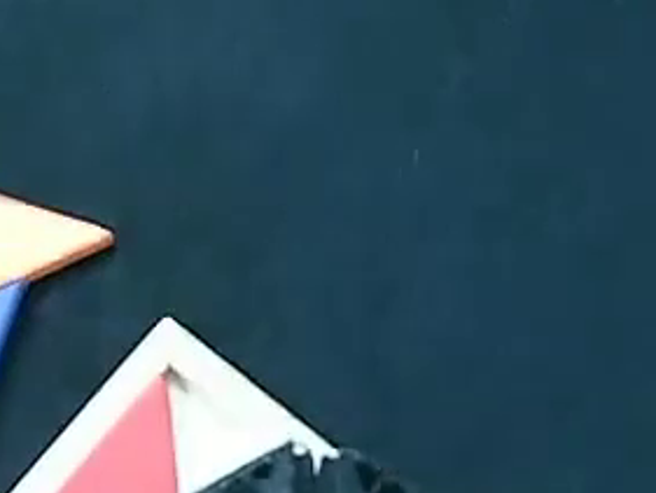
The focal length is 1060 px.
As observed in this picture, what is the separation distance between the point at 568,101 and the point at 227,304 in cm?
12.4

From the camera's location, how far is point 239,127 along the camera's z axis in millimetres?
314

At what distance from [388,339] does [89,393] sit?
0.084m

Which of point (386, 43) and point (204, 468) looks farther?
point (386, 43)

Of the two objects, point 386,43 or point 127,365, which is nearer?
point 127,365

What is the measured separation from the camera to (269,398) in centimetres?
29.6

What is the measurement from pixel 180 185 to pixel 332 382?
2.80 inches

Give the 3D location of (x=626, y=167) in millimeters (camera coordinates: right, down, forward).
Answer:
(93, -25, 328)

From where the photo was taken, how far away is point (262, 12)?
1.063 feet

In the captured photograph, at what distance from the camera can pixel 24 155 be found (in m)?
0.304

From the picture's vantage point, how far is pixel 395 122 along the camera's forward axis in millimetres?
321

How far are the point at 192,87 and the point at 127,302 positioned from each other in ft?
0.218

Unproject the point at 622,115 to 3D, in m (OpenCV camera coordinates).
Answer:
(0.092, -0.041, 0.332)

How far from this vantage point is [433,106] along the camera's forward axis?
0.324 meters

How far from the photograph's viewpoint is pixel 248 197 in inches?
12.19

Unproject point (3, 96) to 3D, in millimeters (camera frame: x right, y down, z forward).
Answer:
(-91, -42, 307)

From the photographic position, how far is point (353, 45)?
12.81 inches

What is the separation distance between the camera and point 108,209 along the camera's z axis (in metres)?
0.303

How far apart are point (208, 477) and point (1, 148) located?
109 mm

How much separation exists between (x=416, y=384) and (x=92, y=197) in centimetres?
10.6
